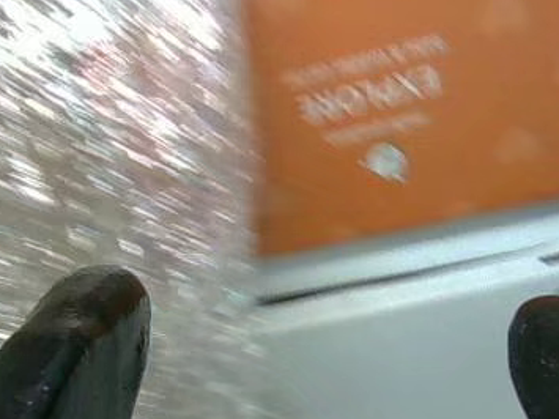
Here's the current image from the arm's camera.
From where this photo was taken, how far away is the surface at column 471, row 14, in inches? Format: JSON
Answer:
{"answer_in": 12}
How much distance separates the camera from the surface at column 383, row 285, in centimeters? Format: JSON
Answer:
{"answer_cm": 36}
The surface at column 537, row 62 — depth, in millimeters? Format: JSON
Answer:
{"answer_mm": 307}
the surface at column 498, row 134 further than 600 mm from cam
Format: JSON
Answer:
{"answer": false}
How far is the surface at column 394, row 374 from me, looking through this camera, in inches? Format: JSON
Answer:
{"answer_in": 14}
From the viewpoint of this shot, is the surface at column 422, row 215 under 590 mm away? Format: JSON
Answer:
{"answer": true}
